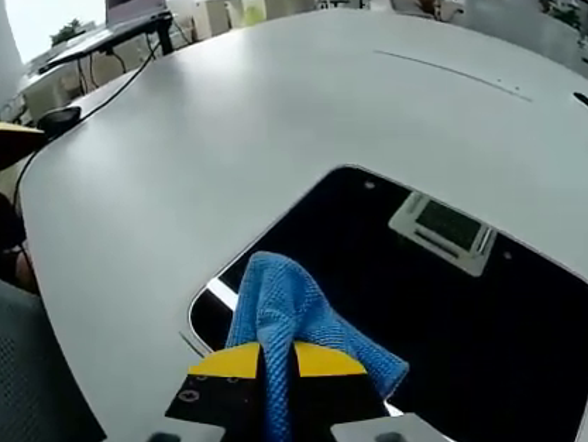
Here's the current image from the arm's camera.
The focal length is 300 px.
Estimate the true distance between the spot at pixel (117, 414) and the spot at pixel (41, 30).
470.1cm.
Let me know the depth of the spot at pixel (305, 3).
339.0cm.
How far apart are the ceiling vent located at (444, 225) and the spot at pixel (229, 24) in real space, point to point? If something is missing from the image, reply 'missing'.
489.2cm.
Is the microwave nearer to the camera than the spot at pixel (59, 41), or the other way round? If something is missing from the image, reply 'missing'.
missing
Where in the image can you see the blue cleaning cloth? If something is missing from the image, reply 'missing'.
(286, 314)
